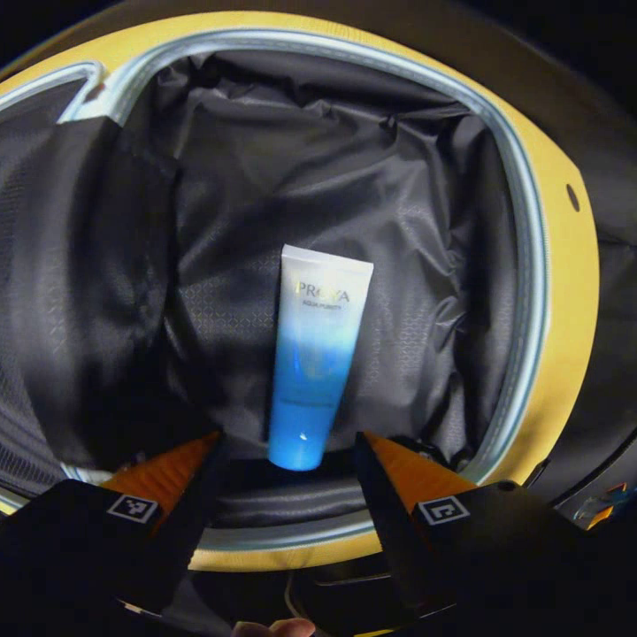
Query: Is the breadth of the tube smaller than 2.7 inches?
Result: yes
